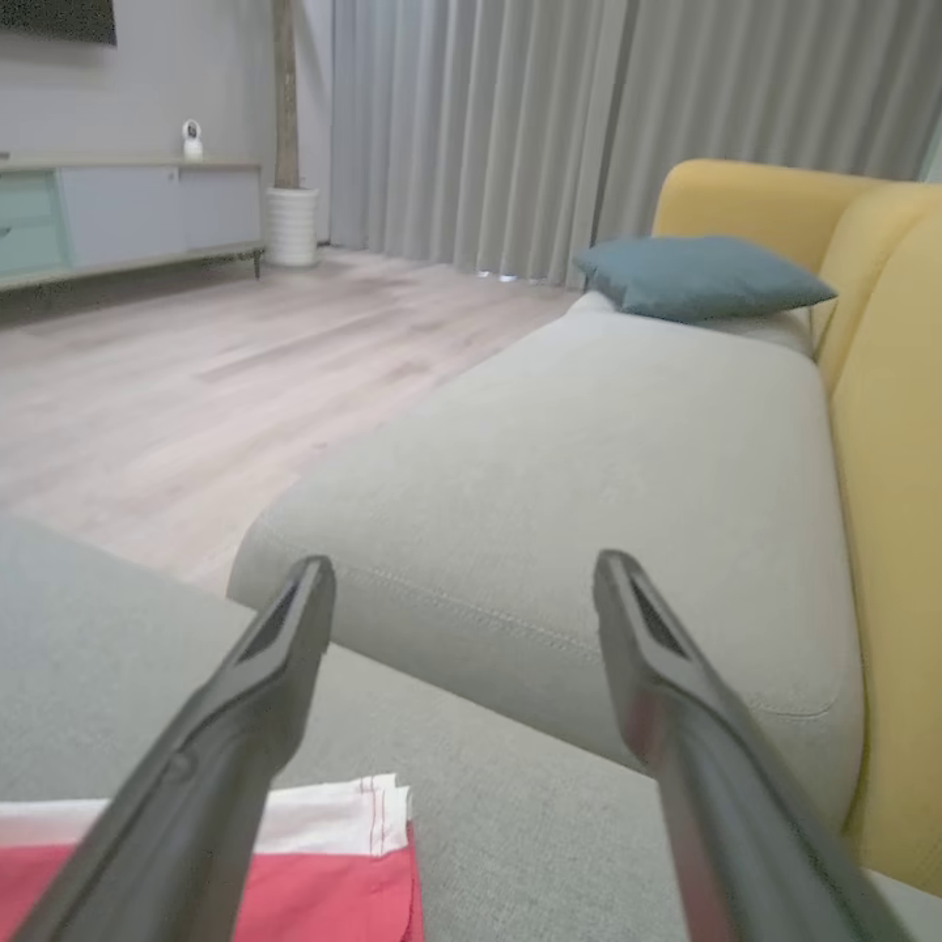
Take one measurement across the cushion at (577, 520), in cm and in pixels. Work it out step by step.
Actual size ≈ 53.3 cm
Endpoints: (331, 453), (851, 595)
Size in pixels = √((851 - 331)² + (595 - 453)²) = 539 px
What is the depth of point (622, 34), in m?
2.96
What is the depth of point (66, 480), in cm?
128.8
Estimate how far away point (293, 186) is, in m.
3.26
